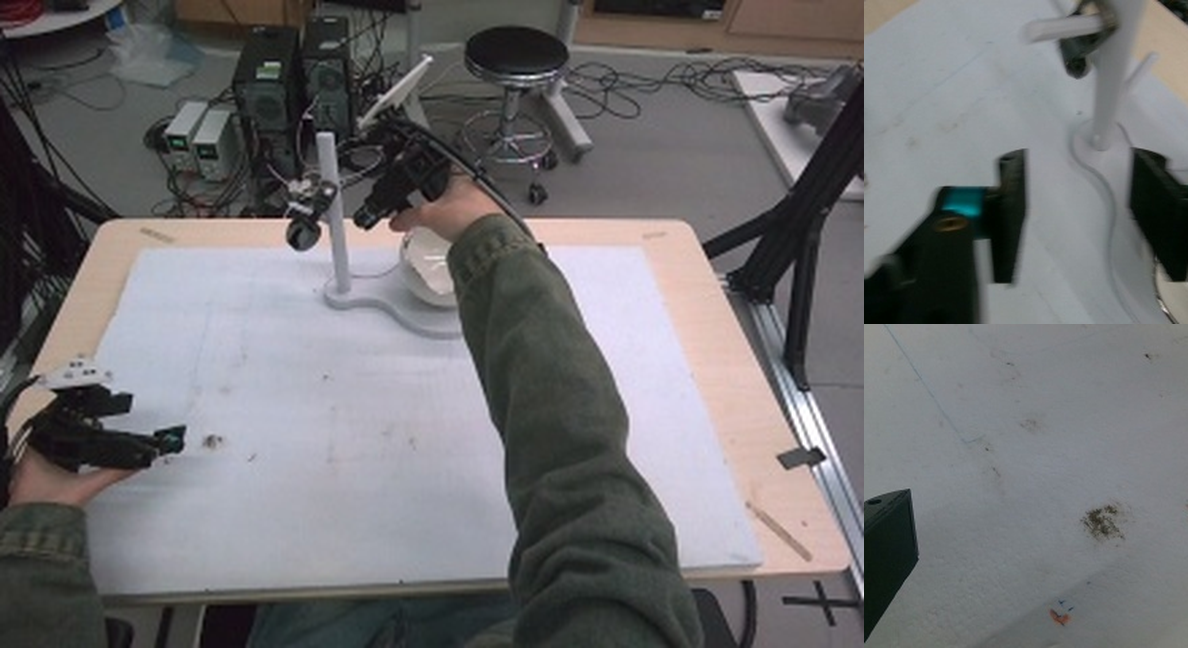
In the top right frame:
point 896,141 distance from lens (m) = 0.360
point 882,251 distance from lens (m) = 0.325
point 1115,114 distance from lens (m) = 0.227
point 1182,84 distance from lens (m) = 0.324
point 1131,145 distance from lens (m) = 0.301
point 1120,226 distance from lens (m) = 0.279
